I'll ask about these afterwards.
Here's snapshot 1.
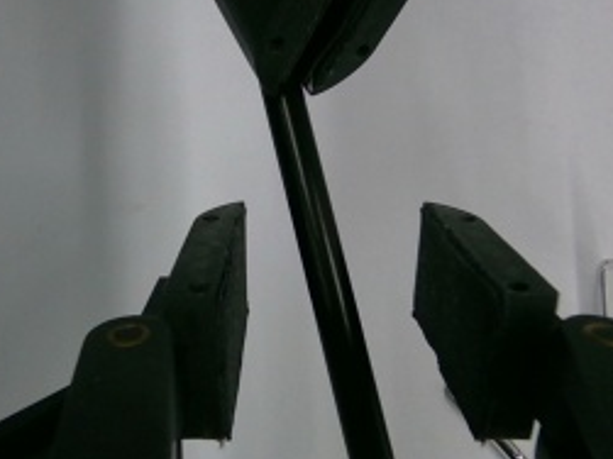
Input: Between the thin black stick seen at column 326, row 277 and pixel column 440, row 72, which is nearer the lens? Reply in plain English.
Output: The thin black stick seen at column 326, row 277 sits closer.
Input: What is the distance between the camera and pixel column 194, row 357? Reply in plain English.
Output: Somewhere near 72 millimetres.
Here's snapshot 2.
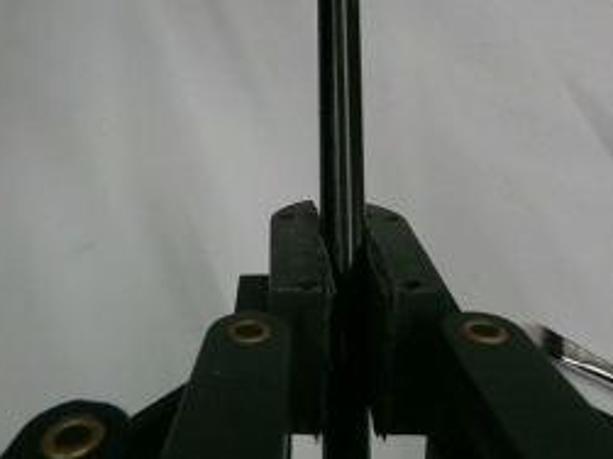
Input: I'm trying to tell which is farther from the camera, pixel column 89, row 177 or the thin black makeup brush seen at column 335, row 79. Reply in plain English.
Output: The more distant is pixel column 89, row 177.
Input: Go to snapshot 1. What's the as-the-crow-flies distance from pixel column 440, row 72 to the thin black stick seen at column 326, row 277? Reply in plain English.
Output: Looks like 181 millimetres.
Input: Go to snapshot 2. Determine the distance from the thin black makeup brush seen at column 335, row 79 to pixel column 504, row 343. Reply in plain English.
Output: That's roughly 44 millimetres.
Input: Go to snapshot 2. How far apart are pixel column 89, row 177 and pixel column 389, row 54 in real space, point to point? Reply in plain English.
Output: Roughly 135 millimetres in a straight line.
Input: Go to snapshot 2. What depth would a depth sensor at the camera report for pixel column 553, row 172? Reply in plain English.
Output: Somewhere near 227 millimetres.
